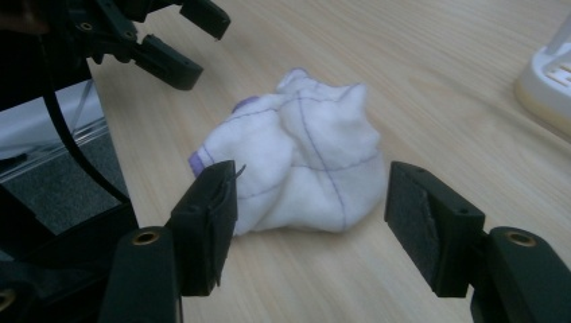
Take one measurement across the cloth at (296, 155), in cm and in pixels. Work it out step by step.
Actual size: about 9.3 cm
Edges: (260, 97), (342, 231)
Apparent size = sqrt((342 - 260)^2 + (231 - 97)^2) = 157 px
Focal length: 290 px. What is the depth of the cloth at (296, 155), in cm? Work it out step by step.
Distance from the camera = focal length * actual size / apparent size = 290 * 9.3 / 157 = 17.2 cm
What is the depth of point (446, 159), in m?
0.20
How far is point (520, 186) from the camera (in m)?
0.19
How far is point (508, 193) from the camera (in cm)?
18.4
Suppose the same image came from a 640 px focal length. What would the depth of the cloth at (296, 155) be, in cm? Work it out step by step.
Distance from the camera = focal length * actual size / apparent size = 640 * 9.3 / 157 = 37.9 cm
